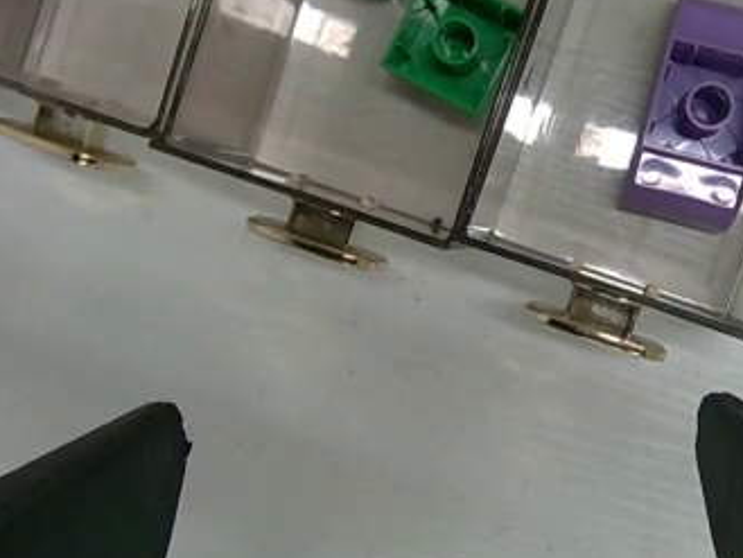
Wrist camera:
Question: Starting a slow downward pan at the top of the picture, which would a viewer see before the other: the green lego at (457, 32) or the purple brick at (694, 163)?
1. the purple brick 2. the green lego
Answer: 2

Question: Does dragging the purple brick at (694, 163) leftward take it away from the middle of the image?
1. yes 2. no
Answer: 2

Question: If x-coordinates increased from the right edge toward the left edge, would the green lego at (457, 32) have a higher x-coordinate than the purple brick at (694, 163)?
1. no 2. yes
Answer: 2

